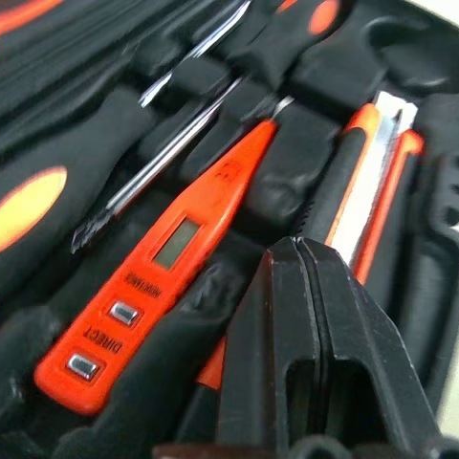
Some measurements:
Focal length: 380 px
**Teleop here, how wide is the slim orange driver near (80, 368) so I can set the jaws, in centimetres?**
I'd estimate 1.6 centimetres.

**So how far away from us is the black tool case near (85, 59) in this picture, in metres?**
Depth: 0.122 metres.

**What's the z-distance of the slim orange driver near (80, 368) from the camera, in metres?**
About 0.080 metres.

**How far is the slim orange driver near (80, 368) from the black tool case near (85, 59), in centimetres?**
They're about 9.8 centimetres apart.

